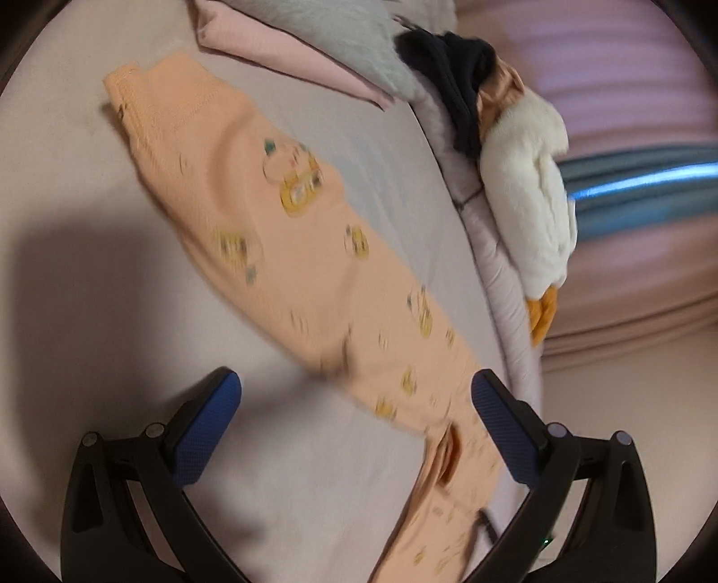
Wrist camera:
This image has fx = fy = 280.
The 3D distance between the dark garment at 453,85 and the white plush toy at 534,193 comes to 198 mm.
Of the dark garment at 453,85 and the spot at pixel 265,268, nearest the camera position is the spot at pixel 265,268.
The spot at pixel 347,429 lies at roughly 152 mm from the camera.
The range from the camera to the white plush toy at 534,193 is 324 mm.
